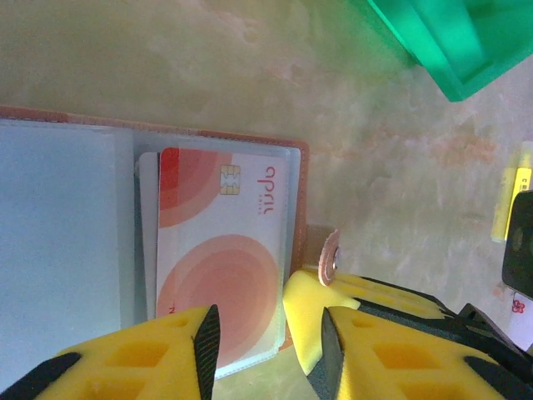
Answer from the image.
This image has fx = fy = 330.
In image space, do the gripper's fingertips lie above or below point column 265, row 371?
The gripper's fingertips appear above point column 265, row 371 in the picture.
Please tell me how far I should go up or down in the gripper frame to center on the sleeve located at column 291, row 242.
In the gripper's frame, the vertical correction needed to align with the sleeve located at column 291, row 242 is 2.0 cm down.
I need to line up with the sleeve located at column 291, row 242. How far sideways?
The side-to-side move that centers the gripper on the sleeve located at column 291, row 242 is 0.9 cm to the right.
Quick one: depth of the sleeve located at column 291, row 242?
The distance from the camera to the sleeve located at column 291, row 242 comes out to 15.4 cm.
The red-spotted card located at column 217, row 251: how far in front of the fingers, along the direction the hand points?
In the pointing direction, the distance still to close between the jaws and the red-spotted card located at column 217, row 251 is 3.1 cm.
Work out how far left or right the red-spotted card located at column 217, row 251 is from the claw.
Relative to the jaws, the side-to-side position of the red-spotted card located at column 217, row 251 is 2.0 cm to the left.
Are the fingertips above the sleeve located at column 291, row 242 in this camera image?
No.
